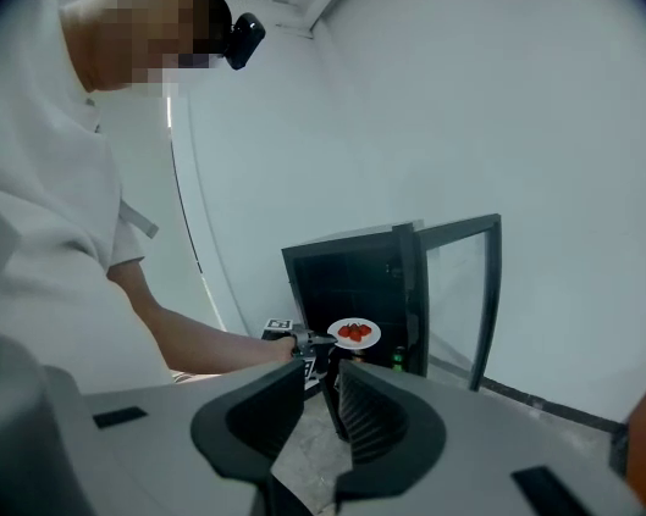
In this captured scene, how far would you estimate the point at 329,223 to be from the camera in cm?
111.0

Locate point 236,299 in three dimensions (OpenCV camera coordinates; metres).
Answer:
(-0.435, 0.202, 0.862)

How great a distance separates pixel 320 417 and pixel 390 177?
4.970 feet

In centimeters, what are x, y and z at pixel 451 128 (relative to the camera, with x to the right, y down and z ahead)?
(56.5, -59.4, 64.3)

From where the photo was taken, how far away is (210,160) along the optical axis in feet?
2.520

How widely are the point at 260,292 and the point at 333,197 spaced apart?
70.1 cm

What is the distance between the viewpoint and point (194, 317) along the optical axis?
909 mm

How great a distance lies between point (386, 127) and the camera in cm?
90.1

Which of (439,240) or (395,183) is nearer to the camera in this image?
(439,240)

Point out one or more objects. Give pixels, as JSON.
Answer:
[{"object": "fridge", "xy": [346, 278]}, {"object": "plate", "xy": [354, 331]}]

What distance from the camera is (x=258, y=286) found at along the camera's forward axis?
3.013ft

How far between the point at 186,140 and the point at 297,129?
596 mm

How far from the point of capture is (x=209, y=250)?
79.5 centimetres

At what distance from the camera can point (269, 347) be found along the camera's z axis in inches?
13.95

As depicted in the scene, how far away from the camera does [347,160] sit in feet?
3.727

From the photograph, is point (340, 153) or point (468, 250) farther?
point (340, 153)

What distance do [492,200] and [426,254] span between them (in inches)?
25.28

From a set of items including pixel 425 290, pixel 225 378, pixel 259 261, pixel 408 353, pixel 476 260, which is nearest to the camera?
pixel 225 378
